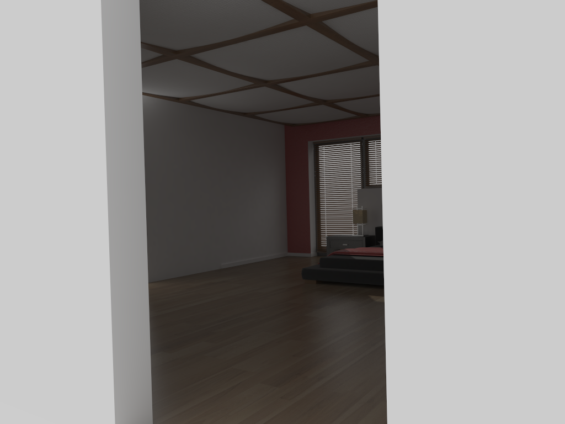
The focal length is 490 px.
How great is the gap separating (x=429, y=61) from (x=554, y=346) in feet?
2.49

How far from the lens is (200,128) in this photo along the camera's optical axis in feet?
23.8

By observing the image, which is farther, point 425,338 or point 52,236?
point 52,236

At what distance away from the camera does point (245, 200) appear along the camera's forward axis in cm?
815

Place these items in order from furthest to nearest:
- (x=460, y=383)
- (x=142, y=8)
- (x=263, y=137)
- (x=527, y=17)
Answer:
1. (x=263, y=137)
2. (x=142, y=8)
3. (x=460, y=383)
4. (x=527, y=17)

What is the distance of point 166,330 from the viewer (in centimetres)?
394

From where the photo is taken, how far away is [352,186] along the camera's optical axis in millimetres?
8673

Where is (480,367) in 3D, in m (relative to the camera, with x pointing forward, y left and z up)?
(1.23, -0.50, -0.39)

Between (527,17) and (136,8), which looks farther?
(136,8)

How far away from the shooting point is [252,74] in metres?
5.17

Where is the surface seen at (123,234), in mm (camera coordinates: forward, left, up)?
(2085, 678, -98)

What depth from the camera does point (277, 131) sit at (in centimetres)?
895

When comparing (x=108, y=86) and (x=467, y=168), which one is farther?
(x=108, y=86)

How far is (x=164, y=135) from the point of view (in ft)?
21.9

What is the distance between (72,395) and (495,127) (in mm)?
2062

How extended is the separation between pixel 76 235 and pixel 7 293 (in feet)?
2.24

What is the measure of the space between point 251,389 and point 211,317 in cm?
178

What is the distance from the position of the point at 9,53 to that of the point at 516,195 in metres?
2.39

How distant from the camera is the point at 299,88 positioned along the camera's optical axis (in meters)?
5.82

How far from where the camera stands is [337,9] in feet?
11.5

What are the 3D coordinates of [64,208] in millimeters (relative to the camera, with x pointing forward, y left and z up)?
(2191, 975, 14)

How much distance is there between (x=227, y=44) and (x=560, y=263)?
3.60 metres

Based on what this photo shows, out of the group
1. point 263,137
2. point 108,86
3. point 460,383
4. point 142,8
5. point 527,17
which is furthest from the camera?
point 263,137
